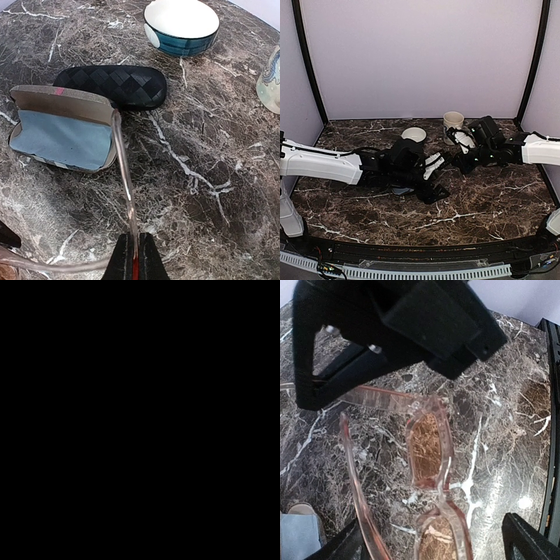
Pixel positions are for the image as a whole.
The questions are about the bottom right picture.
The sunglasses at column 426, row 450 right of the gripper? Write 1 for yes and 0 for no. 0
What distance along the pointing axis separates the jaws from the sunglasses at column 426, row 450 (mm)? 148 mm
